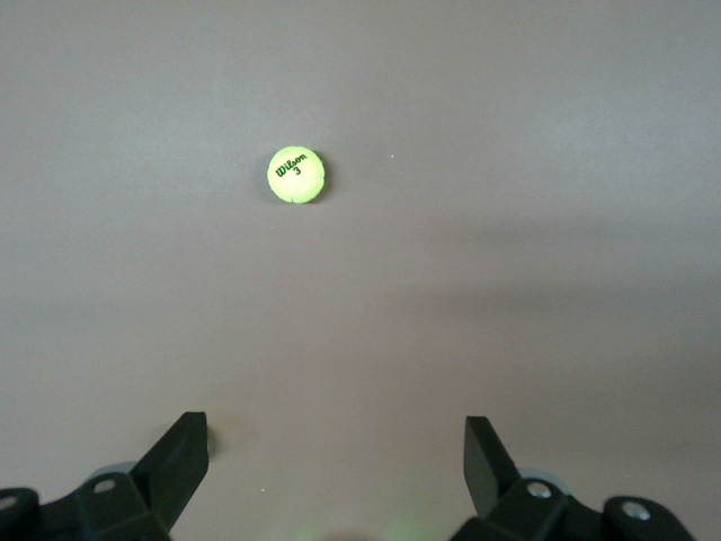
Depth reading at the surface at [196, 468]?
14.7 cm
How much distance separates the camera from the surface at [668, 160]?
56.5 cm
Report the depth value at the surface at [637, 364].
62.1 cm
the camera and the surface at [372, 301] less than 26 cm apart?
no
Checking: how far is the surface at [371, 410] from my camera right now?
63.6 cm
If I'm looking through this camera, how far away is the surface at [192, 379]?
62.8 cm
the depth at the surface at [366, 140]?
56.1 cm
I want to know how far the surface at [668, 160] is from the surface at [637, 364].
28.3 cm
